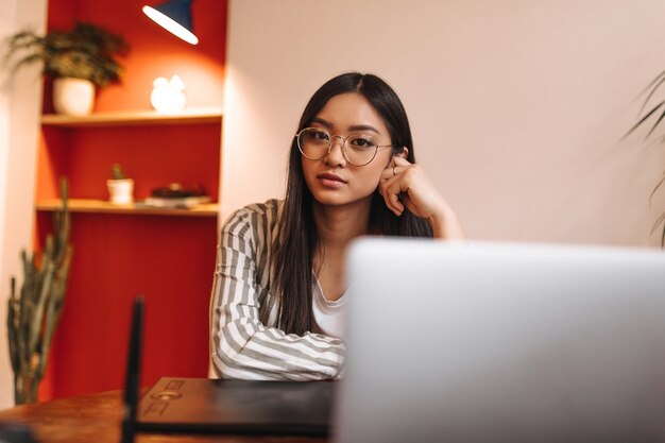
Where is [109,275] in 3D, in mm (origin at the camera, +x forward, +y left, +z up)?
(3225, 1254, -305)

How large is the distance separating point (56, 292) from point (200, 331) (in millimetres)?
720

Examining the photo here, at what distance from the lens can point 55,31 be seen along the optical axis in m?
3.04

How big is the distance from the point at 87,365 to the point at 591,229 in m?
2.73

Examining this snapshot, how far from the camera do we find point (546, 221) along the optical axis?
2.29 metres

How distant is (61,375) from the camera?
10.9 feet

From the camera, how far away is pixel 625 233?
7.21 feet

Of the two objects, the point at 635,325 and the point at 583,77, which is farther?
the point at 583,77

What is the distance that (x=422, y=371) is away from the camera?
552mm

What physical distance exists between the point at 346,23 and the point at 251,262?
143 centimetres

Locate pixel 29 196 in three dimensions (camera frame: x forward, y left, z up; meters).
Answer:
(3.15, 1.67, 0.14)

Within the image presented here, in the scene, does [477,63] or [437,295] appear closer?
[437,295]

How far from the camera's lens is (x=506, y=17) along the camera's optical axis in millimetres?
2350

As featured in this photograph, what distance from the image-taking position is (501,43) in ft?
7.73

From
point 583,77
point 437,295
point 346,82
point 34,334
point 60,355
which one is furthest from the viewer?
point 60,355

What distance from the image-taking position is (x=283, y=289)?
1.59 m

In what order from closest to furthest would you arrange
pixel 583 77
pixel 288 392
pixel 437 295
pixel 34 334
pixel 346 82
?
pixel 437 295, pixel 288 392, pixel 346 82, pixel 583 77, pixel 34 334

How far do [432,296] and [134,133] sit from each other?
2.94 m

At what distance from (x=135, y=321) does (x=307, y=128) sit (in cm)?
115

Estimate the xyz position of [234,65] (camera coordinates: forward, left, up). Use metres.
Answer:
(2.76, 0.47, 0.75)

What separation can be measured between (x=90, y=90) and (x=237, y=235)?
6.45ft

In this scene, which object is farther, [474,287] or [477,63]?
[477,63]

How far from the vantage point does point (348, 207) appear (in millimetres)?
1760
